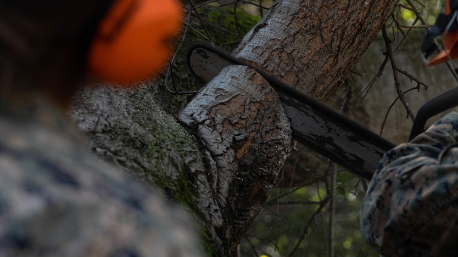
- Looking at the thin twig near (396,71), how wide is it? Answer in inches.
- 0.4 inches
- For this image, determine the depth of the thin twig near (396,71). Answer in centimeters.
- 171.7 centimeters
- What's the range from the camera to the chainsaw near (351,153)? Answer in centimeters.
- 140.0 centimeters
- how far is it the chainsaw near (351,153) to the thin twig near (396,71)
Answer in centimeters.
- 37.2 centimeters
